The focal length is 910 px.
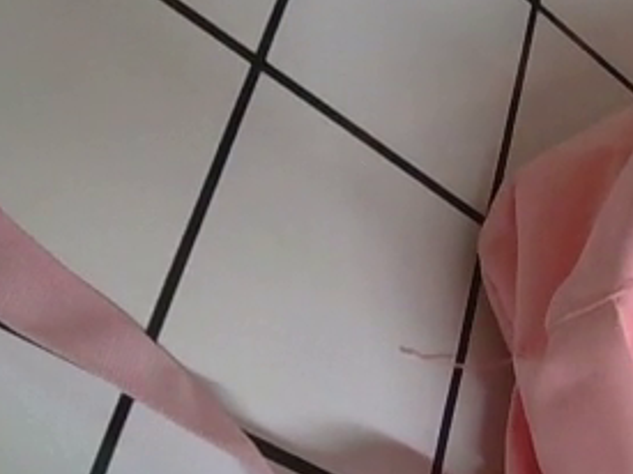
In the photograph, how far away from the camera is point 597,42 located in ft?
1.222

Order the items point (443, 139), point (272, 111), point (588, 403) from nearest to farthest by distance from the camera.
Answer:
1. point (588, 403)
2. point (272, 111)
3. point (443, 139)

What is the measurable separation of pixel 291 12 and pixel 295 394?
0.114 m

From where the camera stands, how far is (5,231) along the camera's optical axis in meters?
0.209

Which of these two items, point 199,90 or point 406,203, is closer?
point 199,90

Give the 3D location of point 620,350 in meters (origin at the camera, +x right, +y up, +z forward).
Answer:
(0.070, -0.026, 0.215)

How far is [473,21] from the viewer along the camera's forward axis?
0.327 metres

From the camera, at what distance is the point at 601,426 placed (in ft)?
0.713

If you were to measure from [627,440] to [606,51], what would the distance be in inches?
8.13

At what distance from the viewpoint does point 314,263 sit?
0.858 ft

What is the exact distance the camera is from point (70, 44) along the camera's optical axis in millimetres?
228

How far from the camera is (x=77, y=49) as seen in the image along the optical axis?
22.9cm

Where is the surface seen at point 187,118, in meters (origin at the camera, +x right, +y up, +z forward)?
(-0.035, 0.032, 0.245)

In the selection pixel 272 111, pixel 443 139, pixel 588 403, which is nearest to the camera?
pixel 588 403

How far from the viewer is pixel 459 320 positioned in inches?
11.51

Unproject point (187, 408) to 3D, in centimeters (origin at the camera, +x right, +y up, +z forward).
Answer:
(-3.2, -4.2, 22.9)

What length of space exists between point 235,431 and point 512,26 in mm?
190

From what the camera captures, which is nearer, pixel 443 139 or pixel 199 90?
pixel 199 90

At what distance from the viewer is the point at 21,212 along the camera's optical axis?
0.212 m

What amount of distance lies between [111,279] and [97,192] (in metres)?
0.022

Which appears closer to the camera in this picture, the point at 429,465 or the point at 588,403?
the point at 588,403

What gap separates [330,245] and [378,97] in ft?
0.180

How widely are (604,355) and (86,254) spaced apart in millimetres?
125
